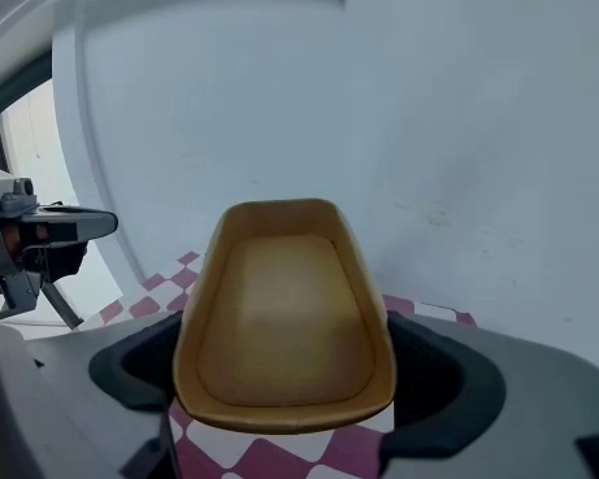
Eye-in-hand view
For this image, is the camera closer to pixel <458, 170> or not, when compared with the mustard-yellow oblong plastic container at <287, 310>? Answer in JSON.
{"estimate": false}
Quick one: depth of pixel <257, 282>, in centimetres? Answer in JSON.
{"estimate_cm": 14.5}
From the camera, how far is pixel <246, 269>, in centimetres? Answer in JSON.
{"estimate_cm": 15.1}
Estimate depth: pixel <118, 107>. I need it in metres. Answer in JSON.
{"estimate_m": 0.392}
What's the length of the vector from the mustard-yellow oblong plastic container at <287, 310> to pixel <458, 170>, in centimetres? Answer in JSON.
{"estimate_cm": 44.3}
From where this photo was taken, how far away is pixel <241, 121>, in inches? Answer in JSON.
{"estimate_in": 21.5}
